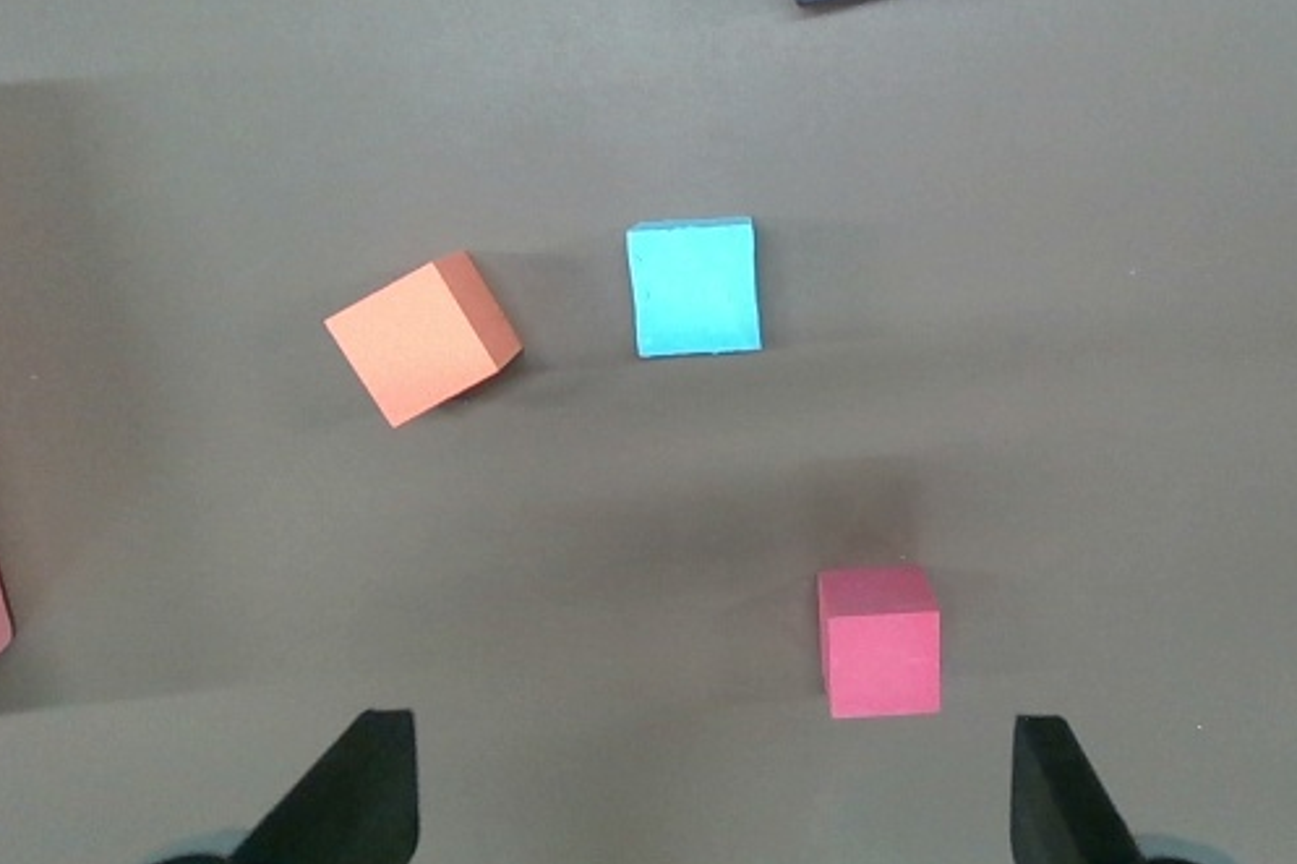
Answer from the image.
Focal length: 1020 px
true width of the light-blue block @ (690, 264) (millimetres)	58
